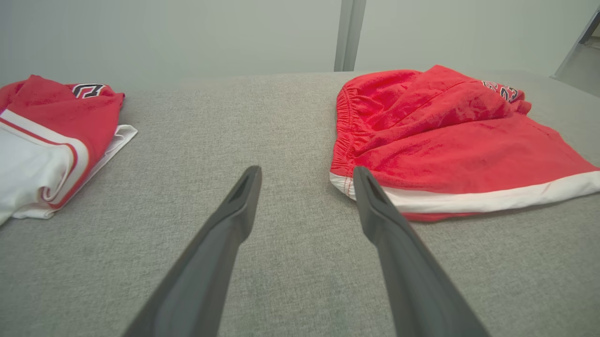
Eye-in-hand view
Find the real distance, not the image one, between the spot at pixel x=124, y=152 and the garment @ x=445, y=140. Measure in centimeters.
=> Estimated: 31.6 centimeters.
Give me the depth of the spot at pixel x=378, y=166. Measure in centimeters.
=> It's about 19.4 centimeters away.
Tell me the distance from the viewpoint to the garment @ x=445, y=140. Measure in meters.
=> Close to 0.212 meters.
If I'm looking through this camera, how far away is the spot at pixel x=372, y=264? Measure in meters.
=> The spot at pixel x=372, y=264 sits about 0.158 meters away.
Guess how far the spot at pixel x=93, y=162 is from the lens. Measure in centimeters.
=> Maybe 19.8 centimeters.
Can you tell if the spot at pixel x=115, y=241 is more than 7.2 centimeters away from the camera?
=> Yes
